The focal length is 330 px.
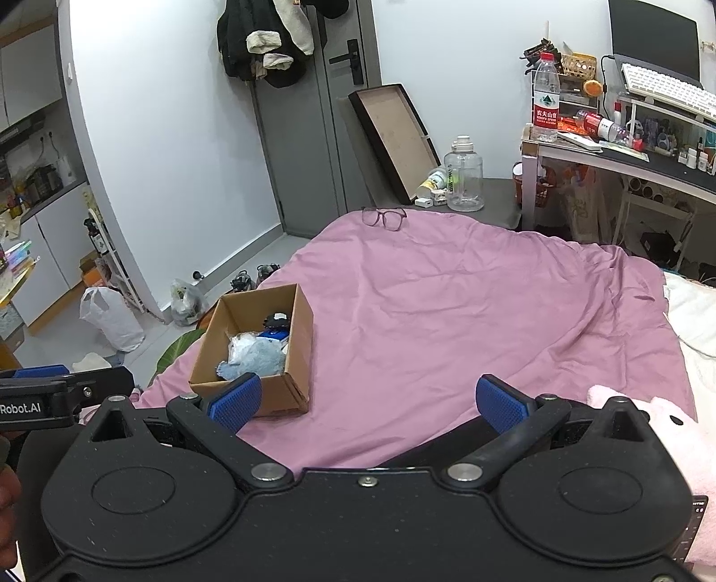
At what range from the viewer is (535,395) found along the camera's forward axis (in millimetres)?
414

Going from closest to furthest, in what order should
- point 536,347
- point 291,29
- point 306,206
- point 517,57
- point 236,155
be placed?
point 536,347 < point 517,57 < point 291,29 < point 236,155 < point 306,206

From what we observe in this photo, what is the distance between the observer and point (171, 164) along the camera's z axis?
4.208 feet

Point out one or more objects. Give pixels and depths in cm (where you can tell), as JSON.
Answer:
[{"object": "pink plush", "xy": [658, 430]}, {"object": "box", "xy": [293, 385], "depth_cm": 42.9}]

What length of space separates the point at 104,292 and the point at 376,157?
126.7 cm

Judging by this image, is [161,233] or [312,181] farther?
[312,181]

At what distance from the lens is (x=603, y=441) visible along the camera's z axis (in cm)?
5.7

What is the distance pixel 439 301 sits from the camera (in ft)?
2.023

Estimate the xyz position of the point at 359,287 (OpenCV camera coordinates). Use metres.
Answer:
(-0.016, -0.018, 0.686)

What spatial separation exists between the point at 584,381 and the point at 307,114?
1603mm

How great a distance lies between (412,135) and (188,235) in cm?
114.9

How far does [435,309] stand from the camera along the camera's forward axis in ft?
1.966

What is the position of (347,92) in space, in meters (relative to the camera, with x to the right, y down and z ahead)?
(-0.089, -0.908, 1.298)

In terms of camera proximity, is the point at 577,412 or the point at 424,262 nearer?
the point at 577,412

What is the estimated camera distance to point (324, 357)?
550 mm

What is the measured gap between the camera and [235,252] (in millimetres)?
1763

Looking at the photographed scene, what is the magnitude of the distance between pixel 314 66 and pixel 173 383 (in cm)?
145.0

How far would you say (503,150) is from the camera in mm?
1122
